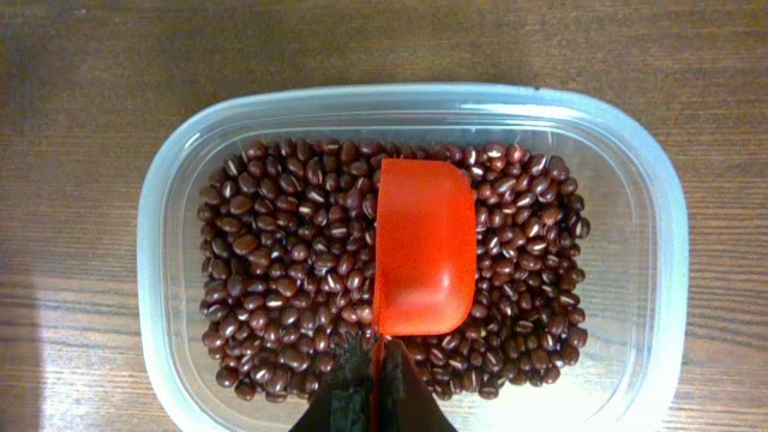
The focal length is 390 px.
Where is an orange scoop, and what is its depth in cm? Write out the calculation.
Position in the image: (425, 214)
Opposite edges: (422, 334), (429, 161)
Size in pixels = √((429 - 422)² + (334 - 161)²) = 173 px
True size ≈ 5.1 cm
Depth = focal length × true size / size in pixels = 390 × 5.1 / 173 = 11.5 cm
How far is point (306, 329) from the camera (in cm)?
13.5
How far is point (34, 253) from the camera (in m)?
0.206
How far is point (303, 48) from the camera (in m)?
0.187
